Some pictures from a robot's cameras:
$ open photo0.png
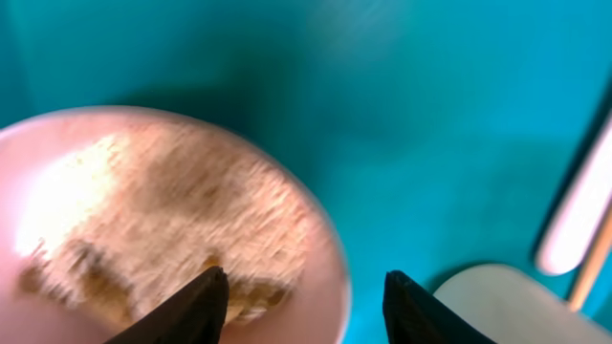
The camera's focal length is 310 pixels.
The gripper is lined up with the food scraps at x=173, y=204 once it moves 2 in left and 0 in up.
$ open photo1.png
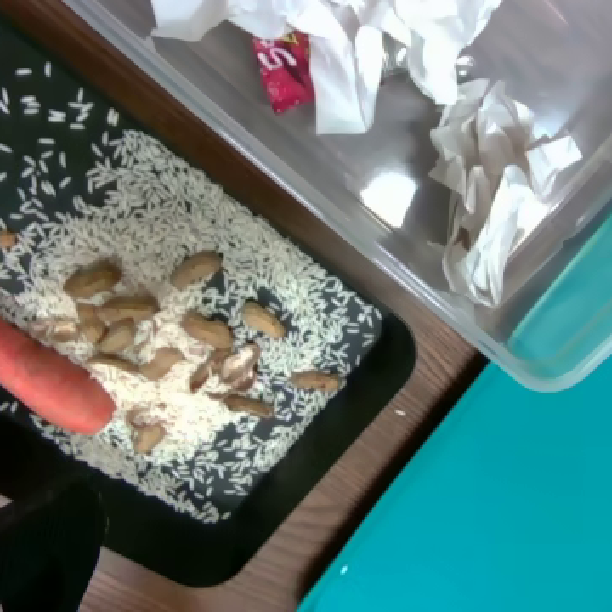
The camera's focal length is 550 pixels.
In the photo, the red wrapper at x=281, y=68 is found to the left of the gripper.
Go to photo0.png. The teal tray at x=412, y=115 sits 3 in from the gripper's fingertips.
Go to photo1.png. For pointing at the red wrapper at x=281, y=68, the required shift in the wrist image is up.
